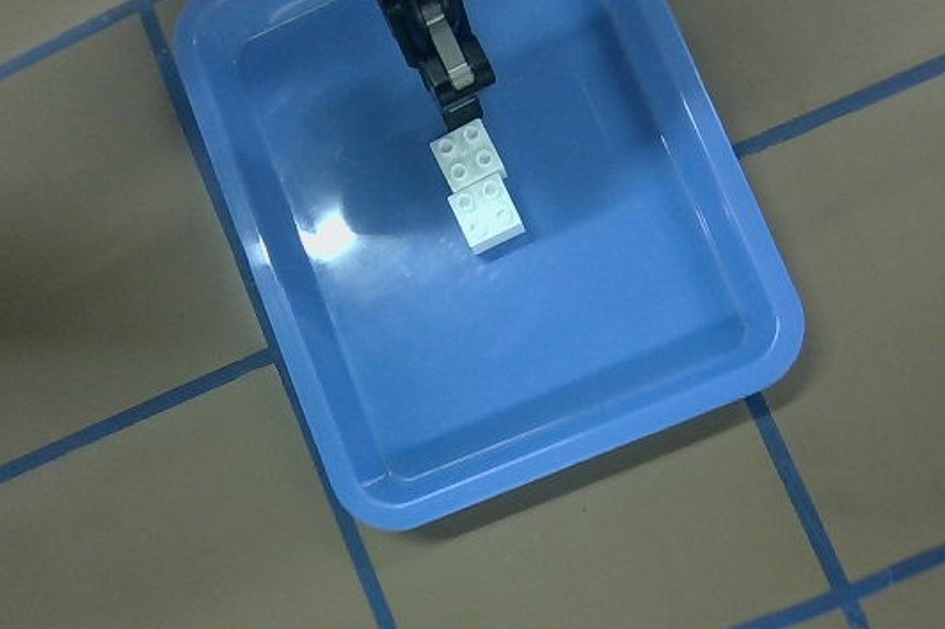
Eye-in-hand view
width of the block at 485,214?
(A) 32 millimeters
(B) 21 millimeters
A
